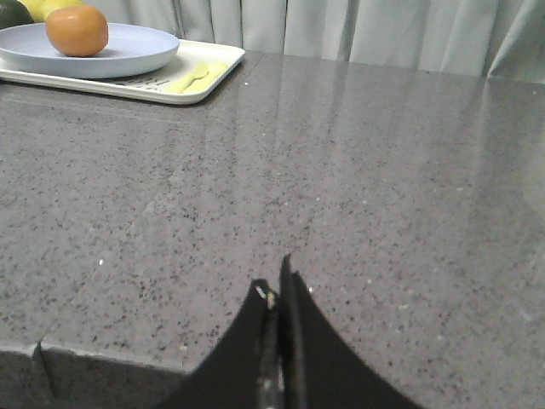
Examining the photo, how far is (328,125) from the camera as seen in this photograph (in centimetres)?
44.1

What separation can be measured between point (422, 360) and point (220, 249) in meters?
0.122

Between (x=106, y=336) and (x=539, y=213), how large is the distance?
0.307 metres

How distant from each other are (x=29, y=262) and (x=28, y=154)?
0.137 metres

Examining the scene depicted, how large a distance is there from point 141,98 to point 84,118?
7.0 centimetres

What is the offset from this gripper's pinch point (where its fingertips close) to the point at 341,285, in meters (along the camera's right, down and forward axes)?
(0.036, 0.018, 0.115)

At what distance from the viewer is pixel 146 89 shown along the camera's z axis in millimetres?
487

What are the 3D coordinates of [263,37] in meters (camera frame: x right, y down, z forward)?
(-0.011, -0.266, 0.715)

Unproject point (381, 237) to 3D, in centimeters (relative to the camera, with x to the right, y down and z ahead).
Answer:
(7.3, 2.8, 27.4)

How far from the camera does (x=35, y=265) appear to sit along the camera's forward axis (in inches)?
8.90

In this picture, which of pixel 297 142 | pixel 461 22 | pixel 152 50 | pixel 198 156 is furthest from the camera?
pixel 461 22

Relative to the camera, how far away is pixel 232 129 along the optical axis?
410mm

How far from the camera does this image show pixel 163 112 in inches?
17.01

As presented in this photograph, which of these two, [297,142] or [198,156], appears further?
[297,142]

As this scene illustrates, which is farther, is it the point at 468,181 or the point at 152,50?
the point at 152,50

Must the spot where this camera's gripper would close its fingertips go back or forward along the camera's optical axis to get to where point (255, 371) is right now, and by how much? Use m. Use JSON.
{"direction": "back", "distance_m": 0.045}

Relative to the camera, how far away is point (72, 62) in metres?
0.450

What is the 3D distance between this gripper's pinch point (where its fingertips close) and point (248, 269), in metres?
0.120

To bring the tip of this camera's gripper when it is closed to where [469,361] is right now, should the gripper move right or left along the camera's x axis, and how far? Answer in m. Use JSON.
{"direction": "right", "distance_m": 0.089}

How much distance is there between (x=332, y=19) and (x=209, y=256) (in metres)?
0.557

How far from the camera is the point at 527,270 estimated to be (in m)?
0.256

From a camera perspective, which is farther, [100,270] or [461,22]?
[461,22]

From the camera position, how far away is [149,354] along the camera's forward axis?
7.22 inches

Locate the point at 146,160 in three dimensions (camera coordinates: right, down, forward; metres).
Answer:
(-0.100, -0.027, 0.338)

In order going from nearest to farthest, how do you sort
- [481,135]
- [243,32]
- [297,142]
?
[297,142] < [481,135] < [243,32]

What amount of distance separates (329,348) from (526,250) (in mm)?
251

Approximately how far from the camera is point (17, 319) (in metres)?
0.194
